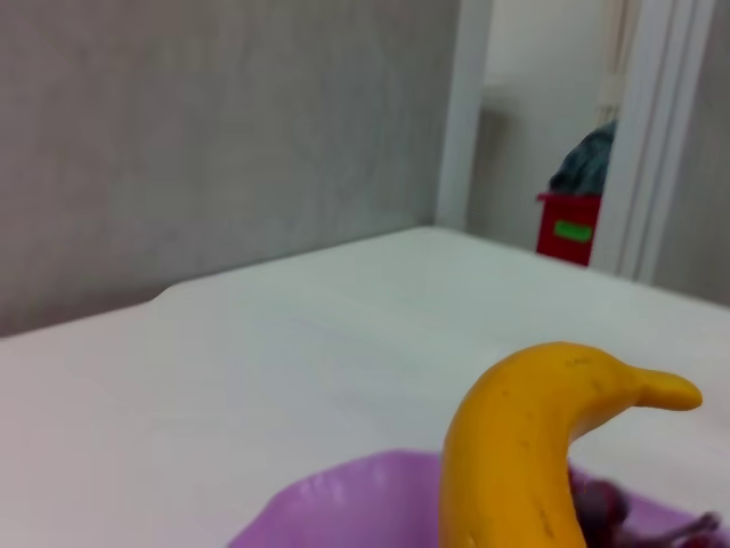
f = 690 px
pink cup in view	N
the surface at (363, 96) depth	87.5 centimetres
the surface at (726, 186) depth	116.2 centimetres
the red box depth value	163.1 centimetres
